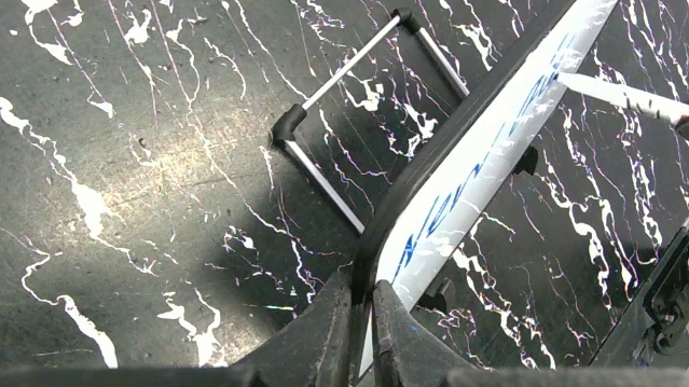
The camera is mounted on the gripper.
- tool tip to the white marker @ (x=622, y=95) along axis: 4.5 inches
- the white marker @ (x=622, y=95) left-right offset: right 5.0 inches
